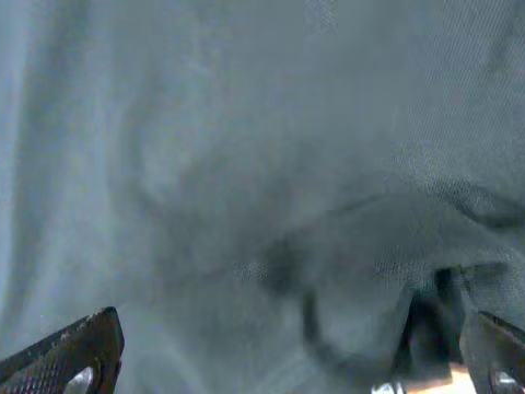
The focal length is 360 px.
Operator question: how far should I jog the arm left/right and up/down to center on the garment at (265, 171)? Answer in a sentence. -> Move 16 mm to the left and 14 mm up.
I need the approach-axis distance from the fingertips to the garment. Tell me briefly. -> 80 mm from the fingertips.
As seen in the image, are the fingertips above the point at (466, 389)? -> Yes.
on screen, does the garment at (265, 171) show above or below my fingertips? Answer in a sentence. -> In the frame, the garment at (265, 171) is above the fingertips.
